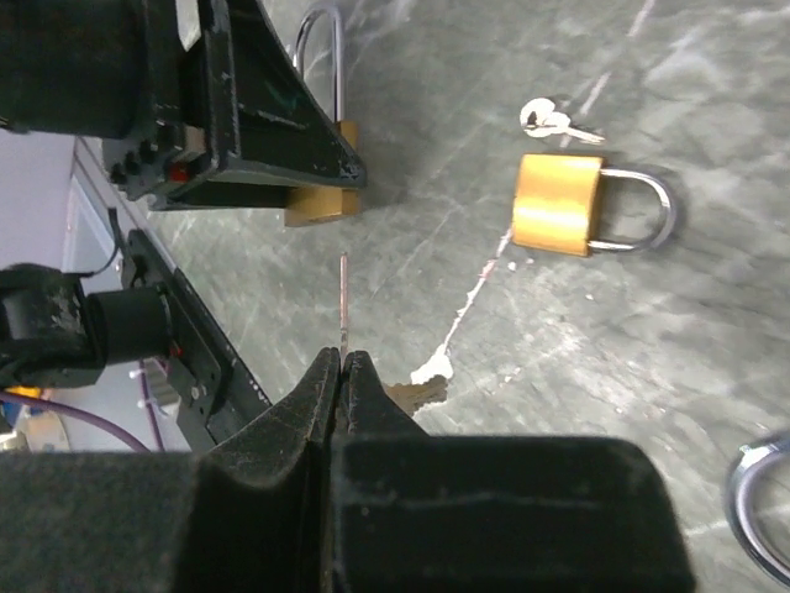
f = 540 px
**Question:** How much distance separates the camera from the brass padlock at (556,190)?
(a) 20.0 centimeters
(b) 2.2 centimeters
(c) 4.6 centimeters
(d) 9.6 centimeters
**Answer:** a

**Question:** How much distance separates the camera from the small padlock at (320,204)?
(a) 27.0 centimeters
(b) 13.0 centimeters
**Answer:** a

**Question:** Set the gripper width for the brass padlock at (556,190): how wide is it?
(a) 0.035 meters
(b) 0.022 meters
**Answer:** a

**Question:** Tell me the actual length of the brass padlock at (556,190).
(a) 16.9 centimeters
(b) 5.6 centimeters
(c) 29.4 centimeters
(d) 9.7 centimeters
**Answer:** b

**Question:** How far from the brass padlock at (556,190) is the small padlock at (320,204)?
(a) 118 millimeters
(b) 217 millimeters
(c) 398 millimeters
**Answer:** a

